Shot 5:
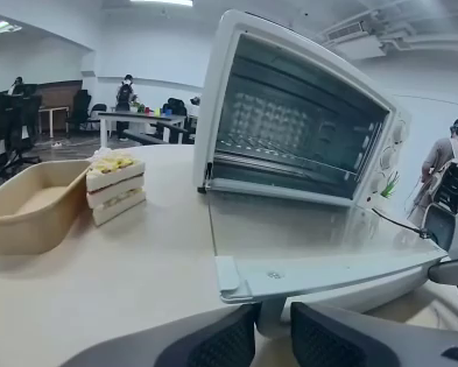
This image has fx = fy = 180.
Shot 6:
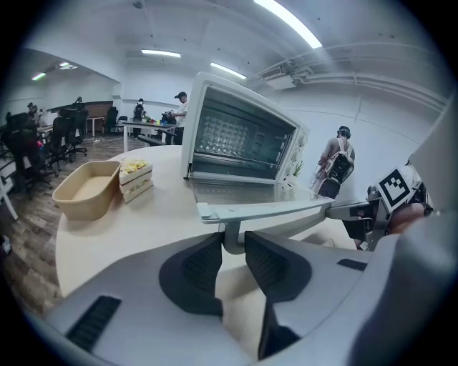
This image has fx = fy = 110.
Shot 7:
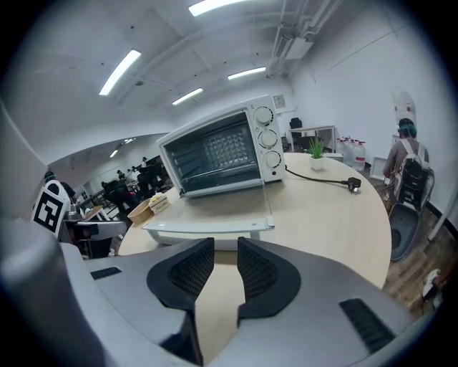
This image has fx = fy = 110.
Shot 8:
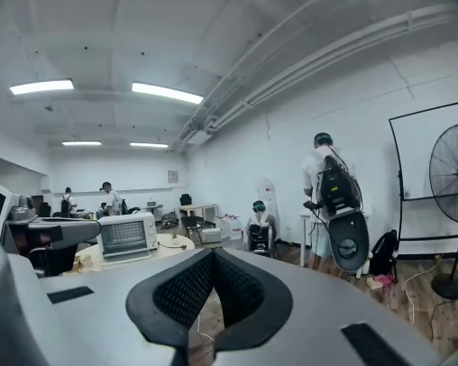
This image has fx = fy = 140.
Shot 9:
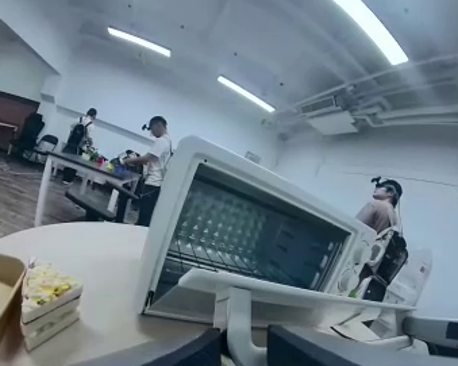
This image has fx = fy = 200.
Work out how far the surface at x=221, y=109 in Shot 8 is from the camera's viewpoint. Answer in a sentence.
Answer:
It's about 328.2 centimetres away.
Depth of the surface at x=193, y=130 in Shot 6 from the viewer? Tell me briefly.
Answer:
Estimated at 22.2 centimetres.
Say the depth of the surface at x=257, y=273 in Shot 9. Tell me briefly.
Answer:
Estimated at 53.0 centimetres.
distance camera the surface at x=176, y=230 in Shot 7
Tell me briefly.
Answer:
Roughly 19.9 centimetres.
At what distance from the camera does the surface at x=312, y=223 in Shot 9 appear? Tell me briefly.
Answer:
Roughly 40.1 centimetres from the viewpoint.
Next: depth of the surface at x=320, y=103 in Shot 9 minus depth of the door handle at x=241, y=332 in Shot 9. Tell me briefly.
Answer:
321.8 centimetres more distance.
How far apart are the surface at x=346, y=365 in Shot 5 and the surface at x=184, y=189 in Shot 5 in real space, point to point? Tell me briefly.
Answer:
roughly 31.5 centimetres
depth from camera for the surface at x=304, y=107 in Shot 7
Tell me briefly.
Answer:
289.5 centimetres from the camera.
